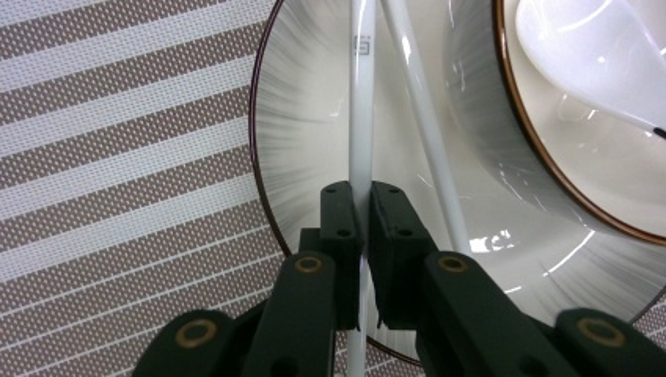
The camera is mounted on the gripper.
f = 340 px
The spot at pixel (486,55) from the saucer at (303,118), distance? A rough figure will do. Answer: About 7 cm, straight-line.
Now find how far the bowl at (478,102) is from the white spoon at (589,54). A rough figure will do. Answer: Somewhere around 7 cm.
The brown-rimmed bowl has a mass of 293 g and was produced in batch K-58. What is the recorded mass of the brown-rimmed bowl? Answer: 293 g
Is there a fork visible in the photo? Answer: No, there is not.
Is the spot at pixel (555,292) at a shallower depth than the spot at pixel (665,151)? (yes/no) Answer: No.
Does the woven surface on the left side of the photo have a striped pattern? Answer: Yes, the woven surface has a striped pattern.
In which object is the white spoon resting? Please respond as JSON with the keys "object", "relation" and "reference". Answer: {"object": "white spoon", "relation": "in", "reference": "bowl"}
